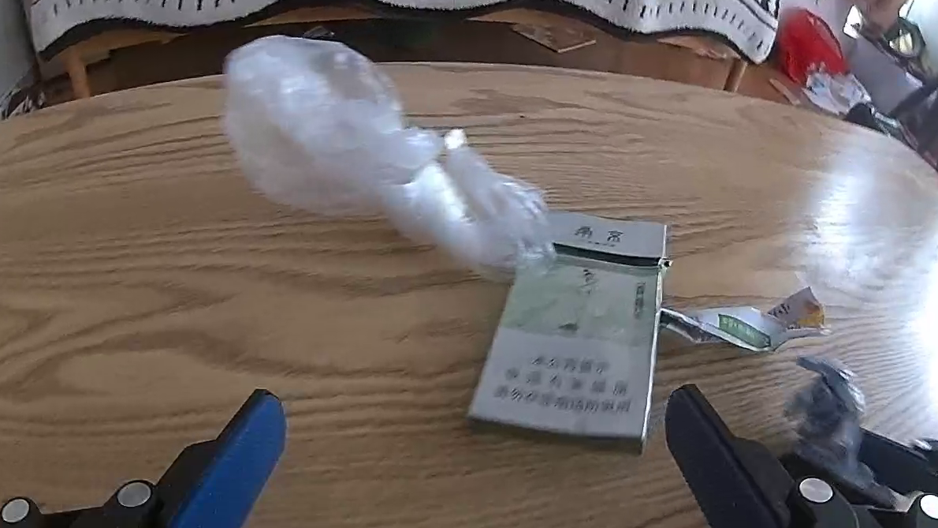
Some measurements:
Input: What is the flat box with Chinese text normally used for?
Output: Holding cigarettes
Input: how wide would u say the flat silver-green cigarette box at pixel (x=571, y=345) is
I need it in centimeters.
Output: Roughly 5.5 centimetres.
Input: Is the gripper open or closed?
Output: The gripper is open.
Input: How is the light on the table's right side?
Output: Bright, with a glossy glare
